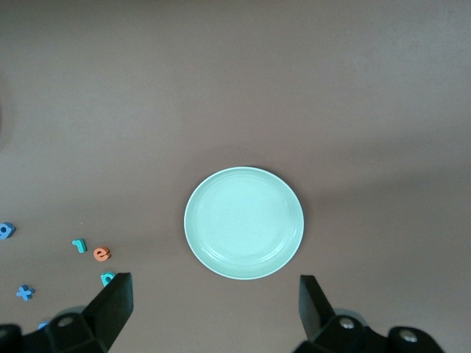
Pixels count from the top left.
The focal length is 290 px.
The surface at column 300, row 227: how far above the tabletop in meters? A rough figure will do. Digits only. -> 0.02
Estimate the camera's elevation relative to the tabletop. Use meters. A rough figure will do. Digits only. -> 0.47
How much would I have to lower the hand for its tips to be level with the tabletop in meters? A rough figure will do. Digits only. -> 0.32
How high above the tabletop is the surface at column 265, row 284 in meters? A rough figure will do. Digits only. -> 0.00
